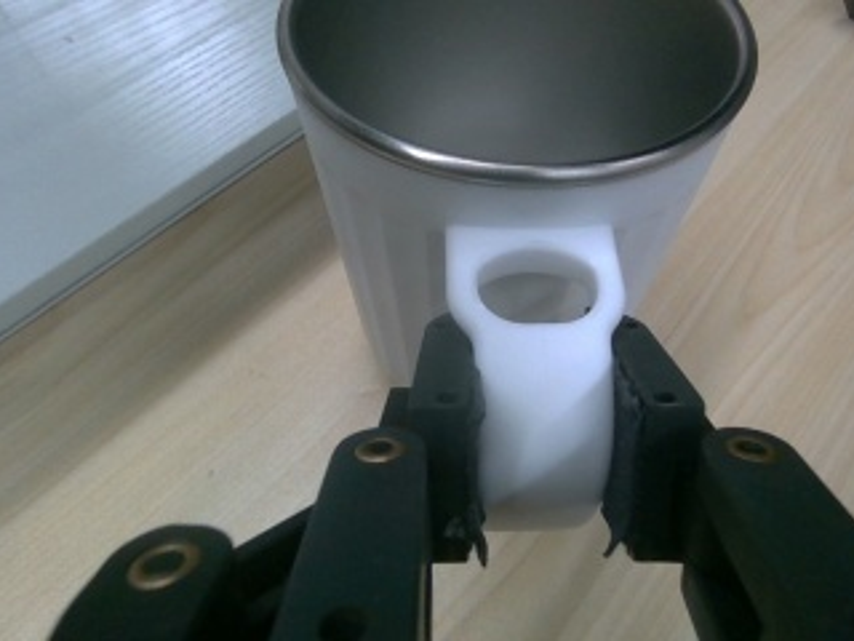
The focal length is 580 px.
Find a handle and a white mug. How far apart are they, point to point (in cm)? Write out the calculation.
Handle: at (548, 396), depth: about 8.1 cm
White mug: at (460, 217), depth: about 9.2 cm
Gap across the image: about 3.0 cm
Depth gap = 9.2 - 8.1 = 1.1 cm
Straight-line distance = sqrt(gap across the image^2 + depth gap^2) = sqrt(3.0^2 + 1.1^2) = 3.2 cm
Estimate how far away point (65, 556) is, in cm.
15.2
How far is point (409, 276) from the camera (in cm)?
11.5
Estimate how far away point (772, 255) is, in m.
0.211
